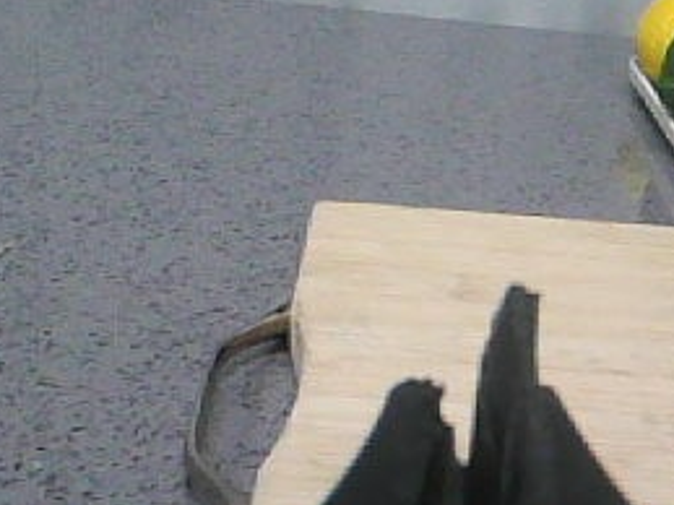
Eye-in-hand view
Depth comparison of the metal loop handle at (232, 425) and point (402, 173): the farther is point (402, 173).
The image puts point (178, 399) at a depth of 33.3 centimeters.
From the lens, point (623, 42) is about 75.4 centimeters away.
